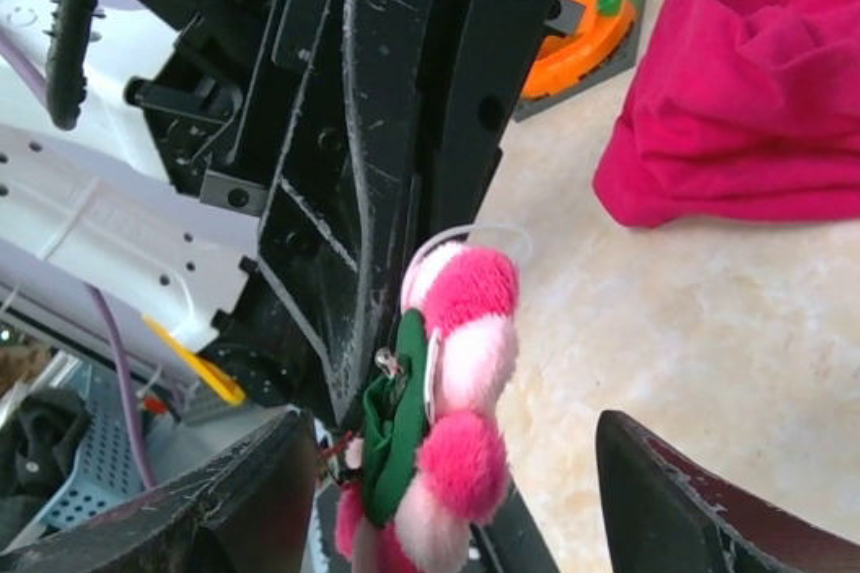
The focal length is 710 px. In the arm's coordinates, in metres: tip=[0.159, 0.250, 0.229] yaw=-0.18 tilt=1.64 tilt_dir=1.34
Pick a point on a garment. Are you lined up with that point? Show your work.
Garment: pixel (846, 90)
Where the gripper would land, going straight down: (451, 424)
Gap right in the image: about 0.120 m
Gap up in the image: about 0.227 m
Image right, in the arm's axes = (cos(yaw), sin(yaw)) = (cos(-0.18), sin(-0.18)) = (0.984, -0.179)
Image up, in the arm's axes = (-sin(yaw), cos(yaw)) = (0.179, 0.984)
Move = gap right * image right + gap up * image up = 0.120 * (0.984, -0.179) + 0.227 * (0.179, 0.984) = (0.159, 0.202) m
New position = tip + move = (0.159, 0.250) + (0.159, 0.202) = (0.318, 0.452) m
Length of the move = sqrt(0.159^2 + 0.202^2) = 0.257 m
Lined up (within 0.02 m)? 0.257 >= 0.02, so no
